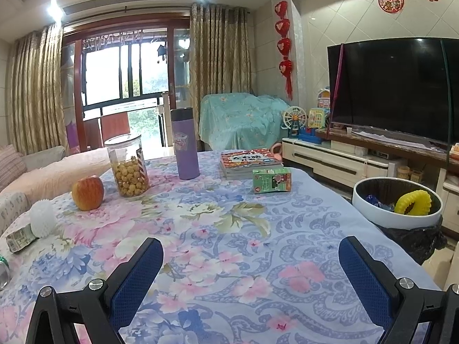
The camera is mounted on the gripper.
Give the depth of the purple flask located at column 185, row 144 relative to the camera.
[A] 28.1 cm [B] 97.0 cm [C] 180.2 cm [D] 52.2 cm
[D]
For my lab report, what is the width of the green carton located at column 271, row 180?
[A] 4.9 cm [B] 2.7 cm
[A]
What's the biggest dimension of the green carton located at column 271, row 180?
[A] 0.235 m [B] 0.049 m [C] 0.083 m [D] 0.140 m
[C]
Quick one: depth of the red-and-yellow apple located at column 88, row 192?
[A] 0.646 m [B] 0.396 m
[B]
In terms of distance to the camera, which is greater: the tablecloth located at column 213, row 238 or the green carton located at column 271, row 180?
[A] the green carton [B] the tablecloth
[A]
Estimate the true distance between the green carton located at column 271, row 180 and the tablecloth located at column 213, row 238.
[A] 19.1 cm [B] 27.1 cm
[A]
